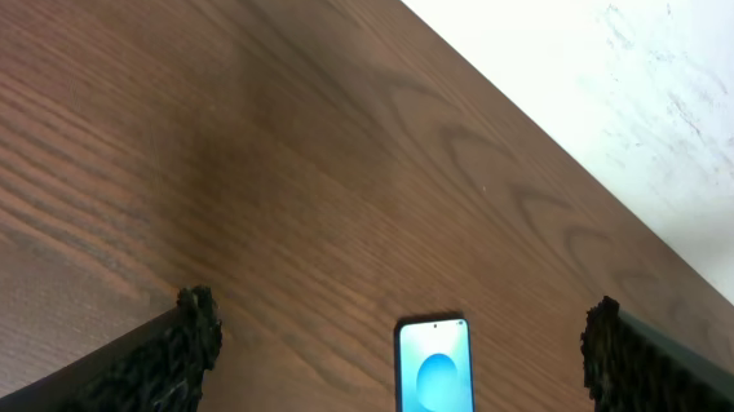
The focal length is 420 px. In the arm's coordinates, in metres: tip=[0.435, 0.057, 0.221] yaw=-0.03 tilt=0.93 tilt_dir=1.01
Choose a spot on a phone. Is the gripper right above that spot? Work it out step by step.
Phone: pixel (433, 366)
Where the gripper would land: (206, 315)
Gap right in the image ≈ 0.182 m
Gap up in the image ≈ -0.040 m
Image right, in the arm's axes = (cos(yaw), sin(yaw)) = (cos(-0.03), sin(-0.03)) = (1.000, -0.030)
Image up, in the arm's axes = (-sin(yaw), cos(yaw)) = (0.030, 1.000)
Move = gap right × image right + gap up × image up = 0.182 × (1.000, -0.030) + (-0.040) × (0.030, 1.000) = (0.181, -0.045) m
New position = tip + move = (0.435, 0.057) + (0.181, -0.045) = (0.616, 0.012) m
Distance to move = √(0.181² + (-0.045)²) = 0.187 m
Lined up (within 0.02 m)? 0.187 ≥ 0.02, so no
